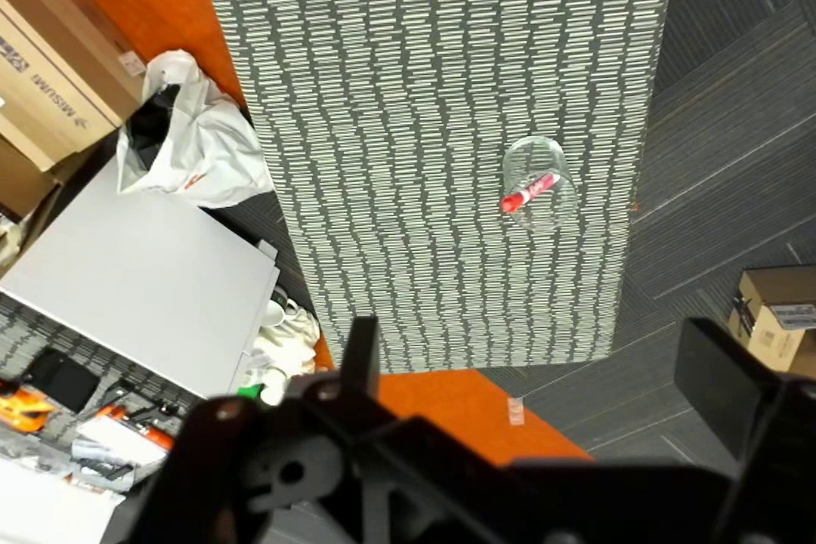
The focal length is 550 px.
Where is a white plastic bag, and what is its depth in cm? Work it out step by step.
Location: (208, 167)
Edges: (189, 200), (209, 79)
Size in the image = sqrt((209 - 189)**2 + (200 - 79)**2) = 123 px
True size ~ 26.4 cm
Distance from the camera = focal length * true size / size in the image = 550 * 26.4 / 123 = 118.0 cm
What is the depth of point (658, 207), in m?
1.342
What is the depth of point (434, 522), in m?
0.082
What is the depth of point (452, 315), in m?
0.871
